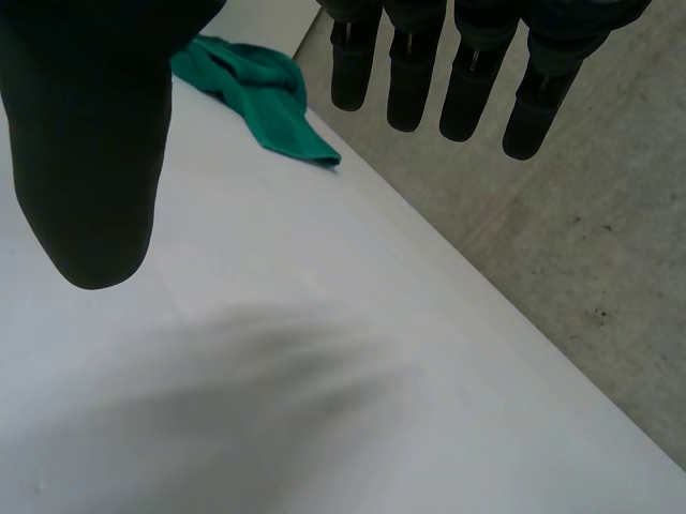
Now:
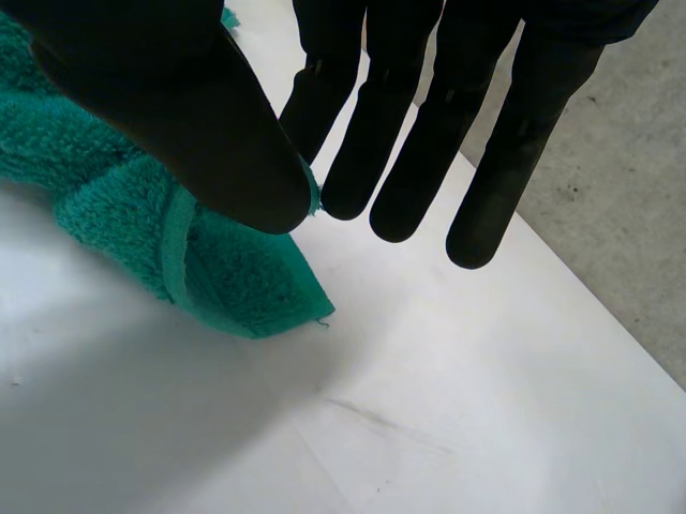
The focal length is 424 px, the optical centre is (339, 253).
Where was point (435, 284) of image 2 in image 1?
[464, 408]
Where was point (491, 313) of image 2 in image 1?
[526, 443]
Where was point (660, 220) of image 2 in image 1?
out of view
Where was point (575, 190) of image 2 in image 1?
[603, 314]
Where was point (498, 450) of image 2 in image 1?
out of view
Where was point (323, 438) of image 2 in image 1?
out of view
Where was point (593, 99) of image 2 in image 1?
[608, 227]
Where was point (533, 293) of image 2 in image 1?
[571, 424]
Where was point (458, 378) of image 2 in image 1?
out of view
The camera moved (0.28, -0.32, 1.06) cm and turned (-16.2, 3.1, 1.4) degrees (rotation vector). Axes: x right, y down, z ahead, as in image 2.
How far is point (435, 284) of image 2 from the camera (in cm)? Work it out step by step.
In image 1: (464, 408)
Lens distortion: small
Without the rotation = (464, 408) rotated by (16.2, -3.1, -1.4) degrees = (435, 278)
Parallax in y = 278 - 284 = -6 px, too small to triangulate
Depth by eye ≈ 32.6 cm
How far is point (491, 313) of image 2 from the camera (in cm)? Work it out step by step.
In image 1: (526, 443)
Lens distortion: small
Without the rotation = (526, 443) rotated by (16.2, -3.1, -1.4) degrees = (489, 306)
Parallax in y = 306 - 313 = -7 px, too small to triangulate
Depth by eye ≈ 35.0 cm
